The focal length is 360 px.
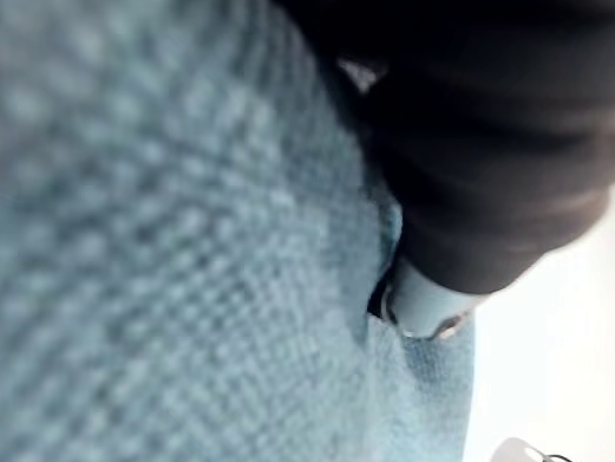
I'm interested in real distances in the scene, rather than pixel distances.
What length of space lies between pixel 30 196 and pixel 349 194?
0.156ft

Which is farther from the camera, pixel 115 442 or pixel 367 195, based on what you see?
pixel 367 195

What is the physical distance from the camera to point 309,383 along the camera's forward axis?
0.210 ft

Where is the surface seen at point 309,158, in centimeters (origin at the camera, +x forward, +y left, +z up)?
(5.9, 0.0, 1.2)

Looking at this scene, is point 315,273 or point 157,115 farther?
point 315,273

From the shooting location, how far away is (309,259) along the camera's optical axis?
0.205ft

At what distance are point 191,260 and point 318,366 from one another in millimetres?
33

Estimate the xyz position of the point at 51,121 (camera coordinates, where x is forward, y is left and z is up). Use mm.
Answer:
(38, 26, 11)

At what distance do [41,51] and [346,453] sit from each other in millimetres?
81

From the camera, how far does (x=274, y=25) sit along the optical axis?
50 millimetres

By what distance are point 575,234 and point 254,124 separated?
0.05 metres

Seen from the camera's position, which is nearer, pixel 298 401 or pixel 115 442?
pixel 115 442

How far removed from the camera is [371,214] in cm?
7.5

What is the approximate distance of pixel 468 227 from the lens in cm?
5.9

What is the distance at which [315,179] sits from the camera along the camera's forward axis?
0.06m

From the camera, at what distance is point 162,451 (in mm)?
43

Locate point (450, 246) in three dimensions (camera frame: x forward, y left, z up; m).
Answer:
(0.063, -0.026, -0.003)

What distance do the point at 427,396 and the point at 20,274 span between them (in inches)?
4.21

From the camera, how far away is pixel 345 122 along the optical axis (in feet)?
0.21

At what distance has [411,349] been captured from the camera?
0.331 feet

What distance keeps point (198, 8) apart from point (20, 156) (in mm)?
25
